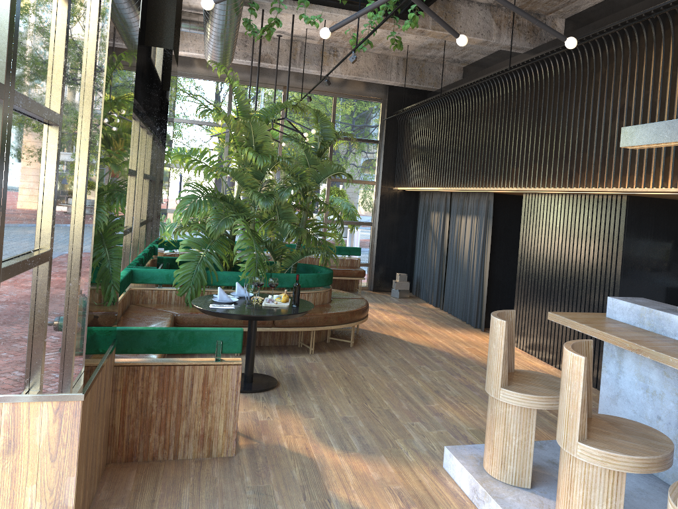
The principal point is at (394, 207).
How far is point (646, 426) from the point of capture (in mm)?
3062

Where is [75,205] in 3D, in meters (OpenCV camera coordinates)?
(-1.47, -0.01, 2.70)

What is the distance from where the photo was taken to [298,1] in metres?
6.41

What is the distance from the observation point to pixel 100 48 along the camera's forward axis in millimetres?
2711

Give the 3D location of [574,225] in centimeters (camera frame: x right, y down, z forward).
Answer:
(204, 20, 669)

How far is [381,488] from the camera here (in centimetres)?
365

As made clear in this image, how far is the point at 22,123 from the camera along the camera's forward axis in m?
2.63

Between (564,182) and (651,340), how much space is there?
8.80 feet

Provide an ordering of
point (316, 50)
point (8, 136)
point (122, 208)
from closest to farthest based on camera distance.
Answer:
1. point (8, 136)
2. point (122, 208)
3. point (316, 50)

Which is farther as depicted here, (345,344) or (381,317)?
(381,317)

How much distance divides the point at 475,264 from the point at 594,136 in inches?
142

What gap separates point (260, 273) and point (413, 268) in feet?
17.5

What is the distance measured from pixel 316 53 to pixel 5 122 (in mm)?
8140

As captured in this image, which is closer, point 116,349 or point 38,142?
point 38,142

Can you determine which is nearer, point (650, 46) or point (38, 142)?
point (38, 142)

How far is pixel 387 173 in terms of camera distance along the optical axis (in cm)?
1151

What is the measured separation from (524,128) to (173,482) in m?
5.14

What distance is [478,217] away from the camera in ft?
29.3

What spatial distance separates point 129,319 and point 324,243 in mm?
3181

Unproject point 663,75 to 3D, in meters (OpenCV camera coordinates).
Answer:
(2.20, -1.08, 4.82)

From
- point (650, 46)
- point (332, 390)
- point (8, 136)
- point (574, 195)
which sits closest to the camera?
point (8, 136)

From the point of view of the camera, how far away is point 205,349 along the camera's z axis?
389cm

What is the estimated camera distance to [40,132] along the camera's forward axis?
2.65 meters
